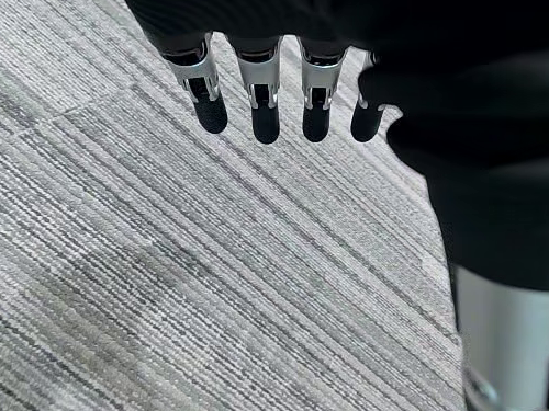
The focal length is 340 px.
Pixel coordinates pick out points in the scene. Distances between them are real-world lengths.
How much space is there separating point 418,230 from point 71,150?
0.413 metres

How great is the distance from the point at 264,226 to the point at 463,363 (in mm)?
252

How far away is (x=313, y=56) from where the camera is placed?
133mm

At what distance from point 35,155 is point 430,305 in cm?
41.5

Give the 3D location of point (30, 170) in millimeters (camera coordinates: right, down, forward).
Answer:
(-167, -24, 241)

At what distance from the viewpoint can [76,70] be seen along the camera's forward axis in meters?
0.305

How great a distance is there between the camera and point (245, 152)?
364mm

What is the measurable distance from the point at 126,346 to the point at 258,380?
0.096 meters

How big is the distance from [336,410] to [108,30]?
1.343 feet

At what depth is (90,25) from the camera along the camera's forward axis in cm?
34.1

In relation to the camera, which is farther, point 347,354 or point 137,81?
point 137,81

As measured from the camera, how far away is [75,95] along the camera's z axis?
290mm

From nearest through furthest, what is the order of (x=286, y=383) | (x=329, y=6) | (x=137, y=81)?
1. (x=329, y=6)
2. (x=286, y=383)
3. (x=137, y=81)

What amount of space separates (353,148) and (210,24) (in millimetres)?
421

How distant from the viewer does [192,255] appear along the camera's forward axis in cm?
27.2

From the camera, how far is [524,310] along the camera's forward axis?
6.5 cm

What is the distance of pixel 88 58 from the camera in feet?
1.044

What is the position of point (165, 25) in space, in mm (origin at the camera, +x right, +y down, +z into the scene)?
(-27, -45, 88)

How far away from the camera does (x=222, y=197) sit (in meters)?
0.318

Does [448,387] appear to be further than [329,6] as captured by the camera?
Yes

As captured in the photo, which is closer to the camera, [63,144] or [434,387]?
[63,144]

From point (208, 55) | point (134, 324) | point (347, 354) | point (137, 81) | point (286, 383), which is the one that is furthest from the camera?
point (137, 81)

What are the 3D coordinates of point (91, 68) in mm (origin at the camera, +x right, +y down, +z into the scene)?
(-164, -123, 315)
